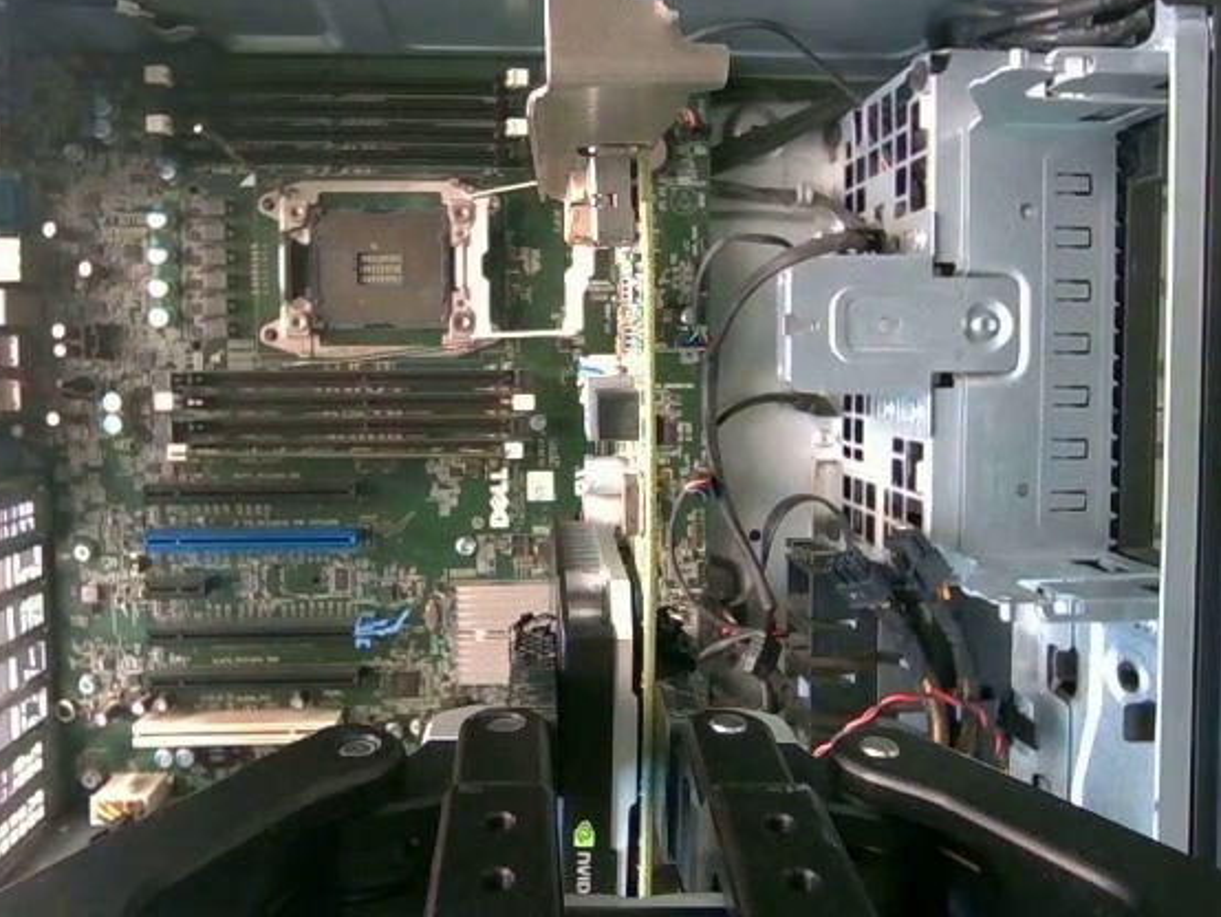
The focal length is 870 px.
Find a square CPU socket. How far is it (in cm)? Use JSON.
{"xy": [380, 265], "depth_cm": 37.3}
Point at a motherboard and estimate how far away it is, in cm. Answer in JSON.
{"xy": [340, 360], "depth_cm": 37.3}
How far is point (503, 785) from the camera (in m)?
0.090
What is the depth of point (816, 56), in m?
0.365
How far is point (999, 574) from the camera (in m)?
0.284
